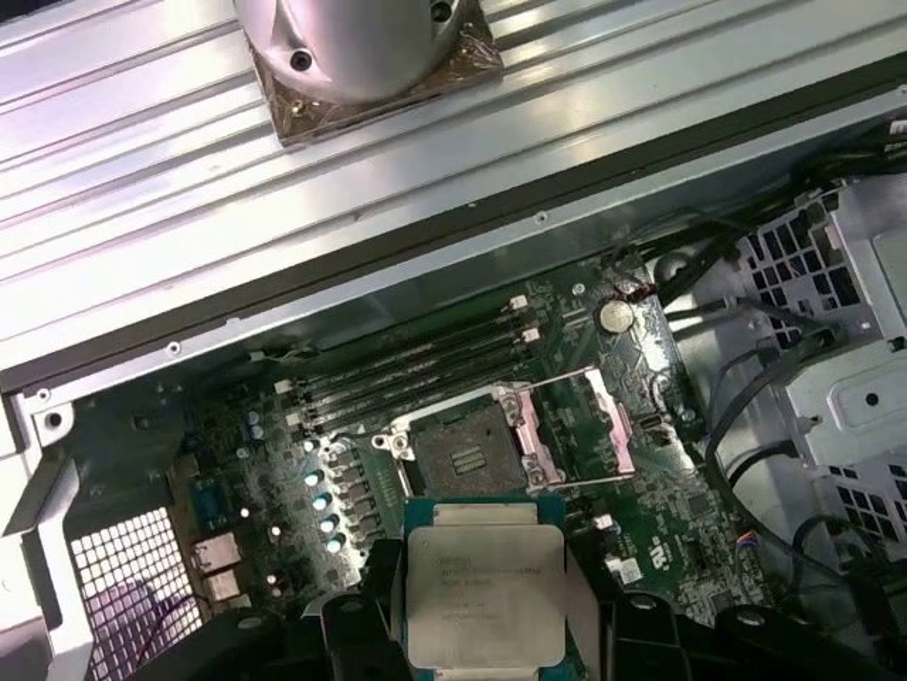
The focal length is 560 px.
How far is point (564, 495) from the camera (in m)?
0.336
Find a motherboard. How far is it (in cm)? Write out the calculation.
Location: (445, 386)
Opposite edges: (242, 556), (703, 425)
Span in the image = sqrt((703 - 242)^2 + (556 - 425)^2) = 479 px
Real span: about 28.3 cm
Depth = focal length * real span / span in the image = 560 * 28.3 / 479 = 33.1 cm
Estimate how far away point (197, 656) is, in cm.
9.5
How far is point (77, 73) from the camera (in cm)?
38.7
